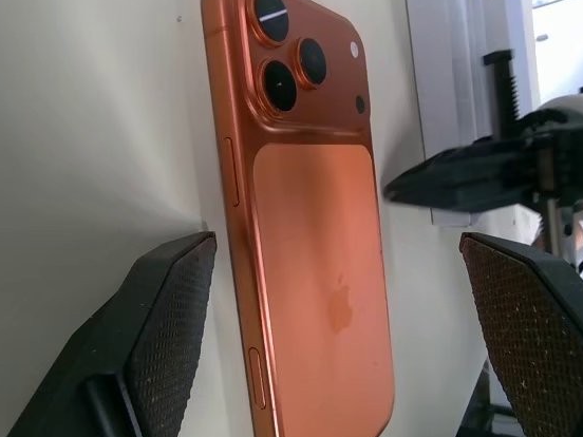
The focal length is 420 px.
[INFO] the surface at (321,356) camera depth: 12.6 cm.
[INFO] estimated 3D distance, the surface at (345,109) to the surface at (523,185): 10.1 cm.
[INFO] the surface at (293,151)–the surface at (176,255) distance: 5.0 cm.
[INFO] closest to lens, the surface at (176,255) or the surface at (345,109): The surface at (176,255).
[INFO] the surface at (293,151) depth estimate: 11.7 cm.
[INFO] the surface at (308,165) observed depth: 12.4 cm.
